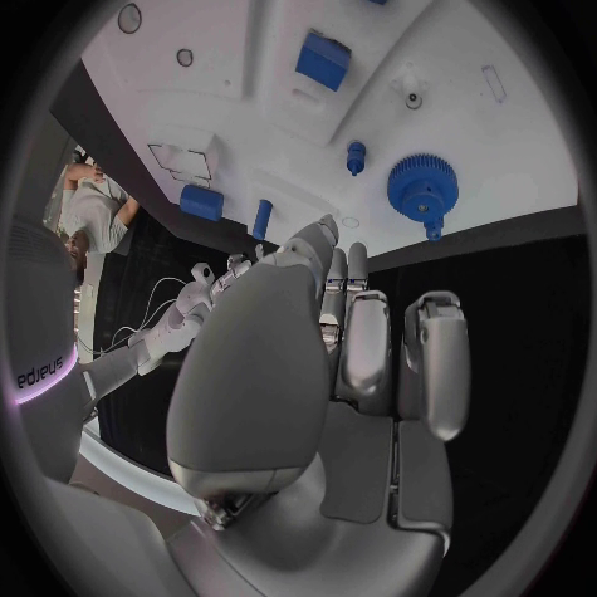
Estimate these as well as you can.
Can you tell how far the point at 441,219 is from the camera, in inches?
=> The camera is 4.6 inches from the point at 441,219.
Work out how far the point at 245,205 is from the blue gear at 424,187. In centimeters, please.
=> Somewhere around 21.8 centimeters.
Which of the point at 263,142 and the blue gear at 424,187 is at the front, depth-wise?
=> Pretty sure it's the blue gear at 424,187.
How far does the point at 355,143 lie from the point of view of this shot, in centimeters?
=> It's 10.2 centimeters away.
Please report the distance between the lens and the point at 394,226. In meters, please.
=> It's roughly 0.185 meters from the lens.
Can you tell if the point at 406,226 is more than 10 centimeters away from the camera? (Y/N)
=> Y
